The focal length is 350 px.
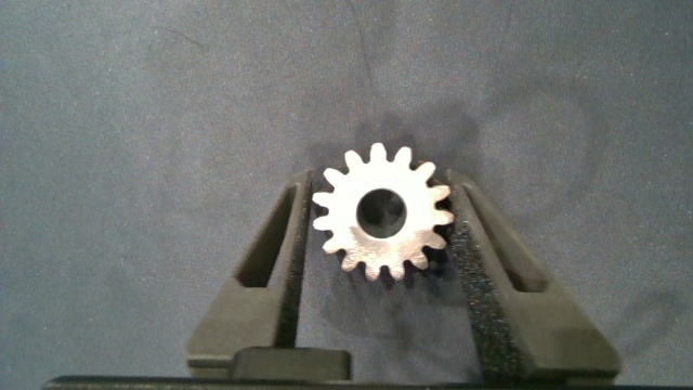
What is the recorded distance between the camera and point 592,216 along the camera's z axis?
0.413 feet

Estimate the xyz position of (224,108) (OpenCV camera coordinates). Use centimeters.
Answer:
(-4.7, -3.3, 13.4)

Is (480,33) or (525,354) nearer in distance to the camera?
(525,354)

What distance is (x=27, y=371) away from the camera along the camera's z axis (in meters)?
0.16

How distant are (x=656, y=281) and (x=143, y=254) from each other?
7.80 inches

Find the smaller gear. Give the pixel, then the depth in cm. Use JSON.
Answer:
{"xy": [381, 212], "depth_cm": 12.6}

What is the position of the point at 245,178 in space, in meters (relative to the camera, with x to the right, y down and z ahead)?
(-0.039, -0.006, 0.137)

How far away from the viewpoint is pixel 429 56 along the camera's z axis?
0.409ft

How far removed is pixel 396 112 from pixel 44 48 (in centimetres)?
14.2

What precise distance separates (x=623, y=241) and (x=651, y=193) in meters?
0.02

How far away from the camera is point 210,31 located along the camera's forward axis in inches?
5.18

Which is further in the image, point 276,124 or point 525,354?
point 276,124

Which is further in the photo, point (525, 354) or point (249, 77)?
point (249, 77)

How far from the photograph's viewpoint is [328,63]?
128mm

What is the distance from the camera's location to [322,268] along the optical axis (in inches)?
5.43

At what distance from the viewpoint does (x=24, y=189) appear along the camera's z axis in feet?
0.48

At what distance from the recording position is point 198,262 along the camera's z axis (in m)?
0.14

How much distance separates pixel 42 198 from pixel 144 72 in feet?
0.23
